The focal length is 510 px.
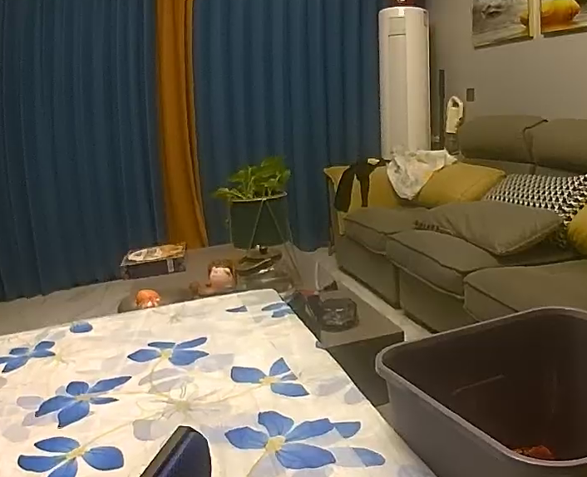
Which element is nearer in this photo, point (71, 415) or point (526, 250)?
point (71, 415)

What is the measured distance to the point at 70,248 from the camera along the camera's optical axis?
3235 mm

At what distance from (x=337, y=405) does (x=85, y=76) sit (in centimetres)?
322.3

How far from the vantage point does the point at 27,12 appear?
2866 mm

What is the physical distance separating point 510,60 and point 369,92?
1123 mm

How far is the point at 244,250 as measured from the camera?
166.1 centimetres

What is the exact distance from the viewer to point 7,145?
9.836 ft

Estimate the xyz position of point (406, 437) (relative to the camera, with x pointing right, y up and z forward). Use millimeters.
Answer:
(84, -156, 374)

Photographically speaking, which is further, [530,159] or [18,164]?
[18,164]

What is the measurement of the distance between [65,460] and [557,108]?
265.0 cm

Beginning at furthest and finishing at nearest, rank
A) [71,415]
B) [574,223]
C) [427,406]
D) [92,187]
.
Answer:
[92,187] > [574,223] > [71,415] > [427,406]

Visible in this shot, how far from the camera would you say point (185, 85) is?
3.247m

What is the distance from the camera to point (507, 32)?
266.1 cm

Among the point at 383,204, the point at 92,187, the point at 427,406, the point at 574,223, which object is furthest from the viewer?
the point at 92,187

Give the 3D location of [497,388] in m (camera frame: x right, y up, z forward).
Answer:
(0.193, -0.144, 0.450)

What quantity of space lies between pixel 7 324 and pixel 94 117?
1.373m

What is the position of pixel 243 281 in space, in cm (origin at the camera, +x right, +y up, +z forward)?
(-11.3, -9.3, 114.3)

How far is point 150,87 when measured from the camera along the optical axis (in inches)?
125.94

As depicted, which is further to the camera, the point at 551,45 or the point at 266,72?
the point at 266,72

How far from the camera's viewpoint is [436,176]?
264.7 cm

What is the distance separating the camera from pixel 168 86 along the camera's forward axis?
10.581ft

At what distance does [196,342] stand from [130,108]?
291.4cm

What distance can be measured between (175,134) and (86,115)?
62.5cm
